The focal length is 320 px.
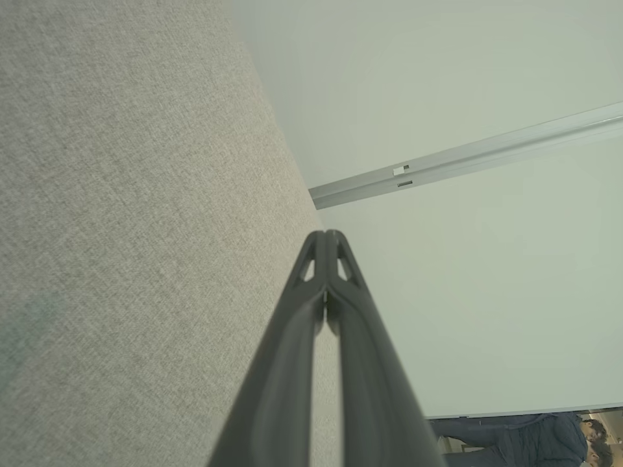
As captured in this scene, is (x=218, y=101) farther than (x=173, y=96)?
Yes

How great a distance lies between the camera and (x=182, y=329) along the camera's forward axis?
0.185 metres

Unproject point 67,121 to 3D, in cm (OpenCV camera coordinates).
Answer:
(-11.4, -5.3, 14.5)

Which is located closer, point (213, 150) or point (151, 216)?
point (151, 216)

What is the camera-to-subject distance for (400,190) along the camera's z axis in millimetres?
760

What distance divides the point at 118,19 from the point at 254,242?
0.579ft

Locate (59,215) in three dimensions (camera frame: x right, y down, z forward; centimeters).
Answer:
(-10.9, -0.8, 13.6)

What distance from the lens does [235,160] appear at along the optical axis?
0.886 feet

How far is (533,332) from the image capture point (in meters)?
0.937

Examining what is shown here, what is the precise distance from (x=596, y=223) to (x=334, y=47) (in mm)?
727

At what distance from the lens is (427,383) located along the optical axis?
1.159m

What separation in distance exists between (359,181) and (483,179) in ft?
0.922

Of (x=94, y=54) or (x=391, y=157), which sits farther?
(x=391, y=157)

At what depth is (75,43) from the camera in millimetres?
154

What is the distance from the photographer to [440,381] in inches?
44.84

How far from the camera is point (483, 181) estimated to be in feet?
2.327

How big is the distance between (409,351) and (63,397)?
1.092 meters
